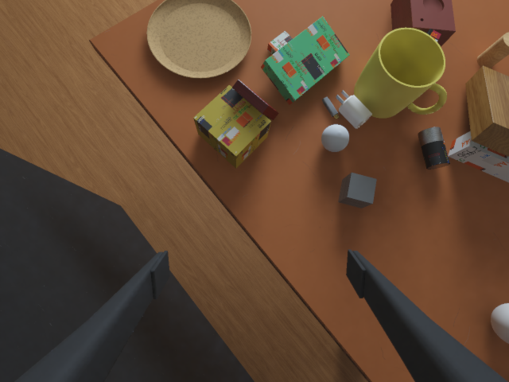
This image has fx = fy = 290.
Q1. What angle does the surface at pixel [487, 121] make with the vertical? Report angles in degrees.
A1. approx. 0 deg

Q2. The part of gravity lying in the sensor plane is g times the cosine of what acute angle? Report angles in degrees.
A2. approx. 76 deg

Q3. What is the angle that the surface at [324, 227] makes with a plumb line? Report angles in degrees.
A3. approx. 90 deg

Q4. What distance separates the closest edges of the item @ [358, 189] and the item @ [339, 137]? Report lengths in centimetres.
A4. approx. 4.2 cm

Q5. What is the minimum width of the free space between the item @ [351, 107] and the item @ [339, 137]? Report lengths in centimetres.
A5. approx. 2.6 cm

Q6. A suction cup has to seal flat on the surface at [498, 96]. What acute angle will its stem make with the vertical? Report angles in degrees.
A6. approx. 21 deg

